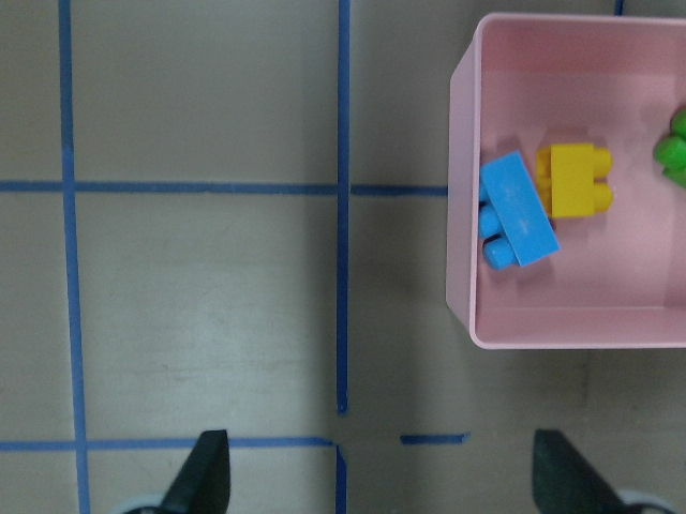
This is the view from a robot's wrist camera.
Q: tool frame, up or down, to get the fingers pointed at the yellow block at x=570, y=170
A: Up.
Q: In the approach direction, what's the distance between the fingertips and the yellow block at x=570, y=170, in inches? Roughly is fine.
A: 11 inches.
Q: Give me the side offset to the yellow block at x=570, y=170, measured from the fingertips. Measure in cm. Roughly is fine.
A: 18 centimeters right.
